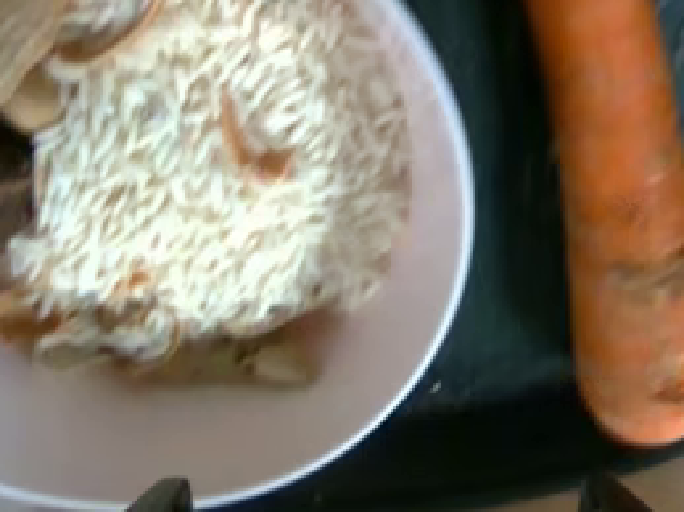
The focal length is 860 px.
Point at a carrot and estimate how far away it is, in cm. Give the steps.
Position in the image: (616, 167)
Endpoints: (552, 143), (680, 124)
Apparent size = √((680 - 552)² + (143 - 124)²) = 129 px
Physical size ≈ 2.4 cm
Distance from the camera = focal length · physical size / apparent size = 860 · 2.4 / 129 = 16.0 cm
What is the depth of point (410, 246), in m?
0.163
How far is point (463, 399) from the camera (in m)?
0.215
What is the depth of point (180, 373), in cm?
17.5
